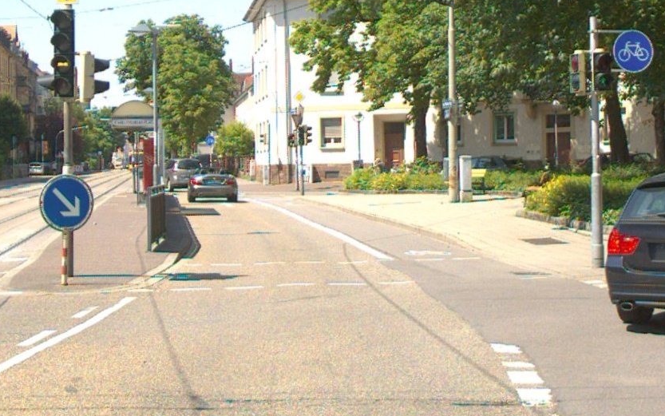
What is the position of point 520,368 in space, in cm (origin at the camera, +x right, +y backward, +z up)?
(138, -963, -113)

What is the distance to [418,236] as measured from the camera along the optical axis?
88.0ft

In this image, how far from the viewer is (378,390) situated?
8.90 meters

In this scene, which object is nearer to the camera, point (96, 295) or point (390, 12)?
point (96, 295)

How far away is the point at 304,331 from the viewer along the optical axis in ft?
38.4

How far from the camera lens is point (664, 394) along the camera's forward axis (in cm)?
866

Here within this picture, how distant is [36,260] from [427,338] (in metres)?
9.61

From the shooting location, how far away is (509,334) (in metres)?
11.5

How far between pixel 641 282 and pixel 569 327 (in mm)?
1166

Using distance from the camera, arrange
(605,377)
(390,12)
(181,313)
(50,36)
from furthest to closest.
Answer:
1. (390,12)
2. (50,36)
3. (181,313)
4. (605,377)

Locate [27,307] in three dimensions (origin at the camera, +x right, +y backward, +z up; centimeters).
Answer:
(-325, -1372, -101)

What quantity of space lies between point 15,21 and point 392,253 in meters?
8.87

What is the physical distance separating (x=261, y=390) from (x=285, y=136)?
63.6 metres

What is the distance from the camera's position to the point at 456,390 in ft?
28.9

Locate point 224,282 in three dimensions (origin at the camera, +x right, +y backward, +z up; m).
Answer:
(-1.40, -16.75, -0.91)

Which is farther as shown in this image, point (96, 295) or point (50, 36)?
point (50, 36)

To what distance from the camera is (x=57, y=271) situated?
57.7ft

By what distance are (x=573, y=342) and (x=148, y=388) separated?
154 inches

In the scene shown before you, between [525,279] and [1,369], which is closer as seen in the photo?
[1,369]

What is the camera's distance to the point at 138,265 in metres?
18.8

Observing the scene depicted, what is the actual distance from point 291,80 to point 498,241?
159ft

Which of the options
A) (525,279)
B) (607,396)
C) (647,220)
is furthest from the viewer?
(525,279)

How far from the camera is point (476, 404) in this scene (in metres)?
8.37
